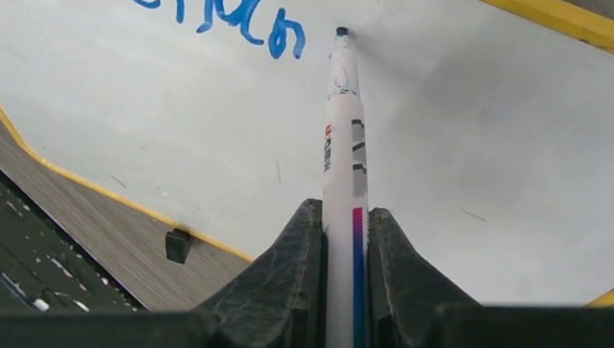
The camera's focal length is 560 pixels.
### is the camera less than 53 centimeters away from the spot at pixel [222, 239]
yes

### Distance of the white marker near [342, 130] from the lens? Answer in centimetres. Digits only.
13.6

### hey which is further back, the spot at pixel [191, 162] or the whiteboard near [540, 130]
spot at pixel [191, 162]

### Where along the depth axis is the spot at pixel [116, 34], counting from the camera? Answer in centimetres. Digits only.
22.4

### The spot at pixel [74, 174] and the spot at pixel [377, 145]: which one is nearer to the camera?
spot at pixel [377, 145]

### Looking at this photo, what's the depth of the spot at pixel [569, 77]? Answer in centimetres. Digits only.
14.5

